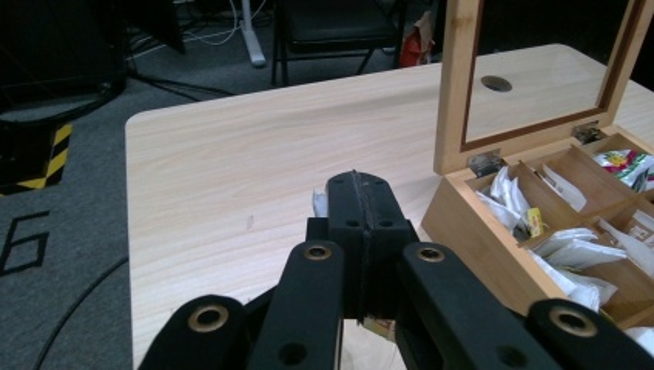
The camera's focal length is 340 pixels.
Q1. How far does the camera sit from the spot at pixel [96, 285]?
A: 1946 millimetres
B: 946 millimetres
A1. B

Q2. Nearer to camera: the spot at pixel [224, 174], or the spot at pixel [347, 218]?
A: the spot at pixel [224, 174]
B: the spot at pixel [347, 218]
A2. B

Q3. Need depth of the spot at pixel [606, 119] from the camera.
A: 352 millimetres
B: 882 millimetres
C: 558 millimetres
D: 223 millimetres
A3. A

